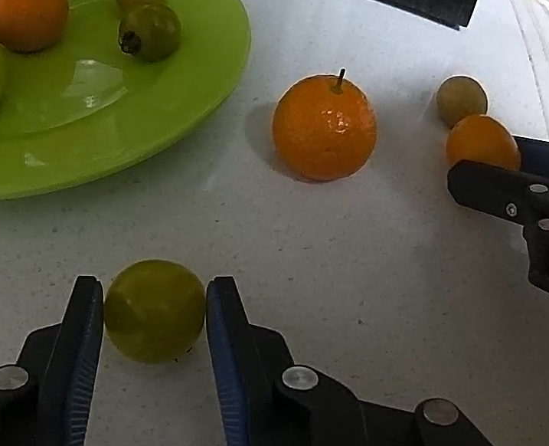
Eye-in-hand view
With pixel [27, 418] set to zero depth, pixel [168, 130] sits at 0.099 m.
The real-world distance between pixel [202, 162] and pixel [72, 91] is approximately 0.068 m.
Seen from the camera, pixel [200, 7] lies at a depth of 0.228 m.
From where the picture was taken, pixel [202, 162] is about 0.185 m away.
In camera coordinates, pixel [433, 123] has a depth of 0.230 m.
